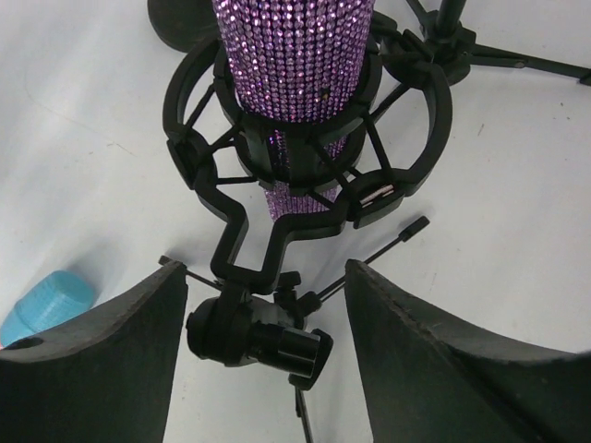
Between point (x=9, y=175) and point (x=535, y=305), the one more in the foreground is point (x=535, y=305).
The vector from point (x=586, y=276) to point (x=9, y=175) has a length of 47 centimeters.
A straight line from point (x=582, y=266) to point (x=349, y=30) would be 26 centimeters long.
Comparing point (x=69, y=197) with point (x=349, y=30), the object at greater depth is point (x=69, y=197).
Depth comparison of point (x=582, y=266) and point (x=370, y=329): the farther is point (x=582, y=266).
